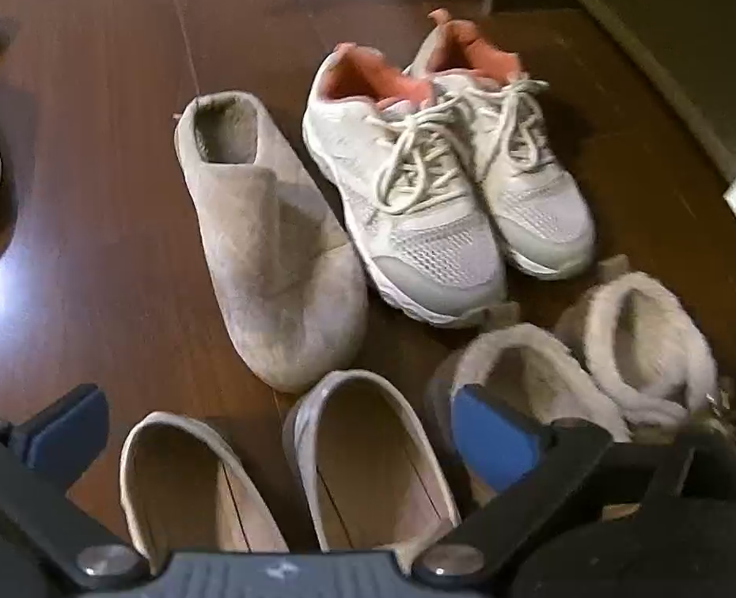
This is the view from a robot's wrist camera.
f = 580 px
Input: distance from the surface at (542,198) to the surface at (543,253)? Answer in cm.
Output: 4.2cm
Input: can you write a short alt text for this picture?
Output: a gripper with blue-tipped fingers hovers over a group of pale shoes on a dark wooden floor.
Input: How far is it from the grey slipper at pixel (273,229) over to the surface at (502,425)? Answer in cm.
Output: 30.4cm
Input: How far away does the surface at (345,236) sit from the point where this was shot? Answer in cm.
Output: 43.9cm
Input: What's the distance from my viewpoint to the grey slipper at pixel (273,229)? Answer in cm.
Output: 39.3cm
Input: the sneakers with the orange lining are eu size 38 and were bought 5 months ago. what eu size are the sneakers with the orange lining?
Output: the sneakers are eu size 38.
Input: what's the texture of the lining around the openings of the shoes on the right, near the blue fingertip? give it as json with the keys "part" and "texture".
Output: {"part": "lining", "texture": "fluffy"}
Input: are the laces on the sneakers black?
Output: no, the laces are a pale cream colour.
